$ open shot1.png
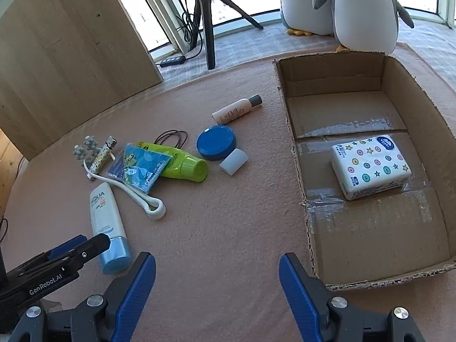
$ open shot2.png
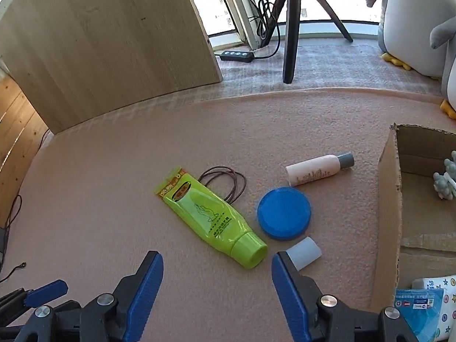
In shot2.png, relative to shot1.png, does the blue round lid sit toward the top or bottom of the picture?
Bottom.

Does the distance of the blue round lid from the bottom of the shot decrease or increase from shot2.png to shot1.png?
Increase.

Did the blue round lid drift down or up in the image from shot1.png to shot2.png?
Down.

